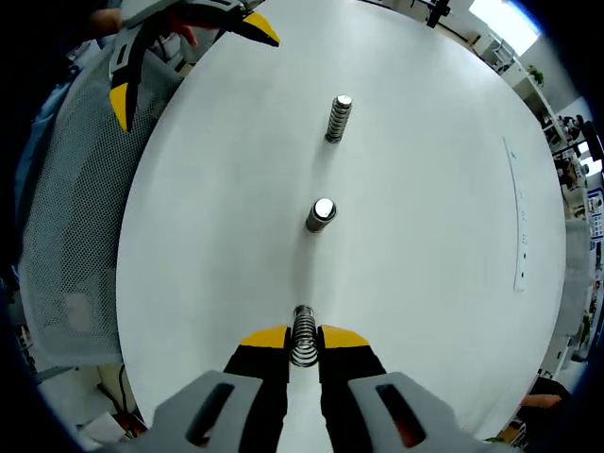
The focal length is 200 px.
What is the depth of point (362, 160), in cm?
17.9
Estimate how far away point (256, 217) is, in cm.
16.9
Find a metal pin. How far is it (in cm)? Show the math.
Location: (324, 209)
Edges: (311, 206), (328, 223)
Size in pixels = √((328 - 311)² + (223 - 206)²) = 24 px
Actual size ≈ 1.4 cm
Distance = focal length · actual size / size in pixels = 200 · 1.4 / 24 = 11.7 cm
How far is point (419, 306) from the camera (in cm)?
16.7
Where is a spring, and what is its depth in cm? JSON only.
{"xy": [343, 103], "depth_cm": 12.3}
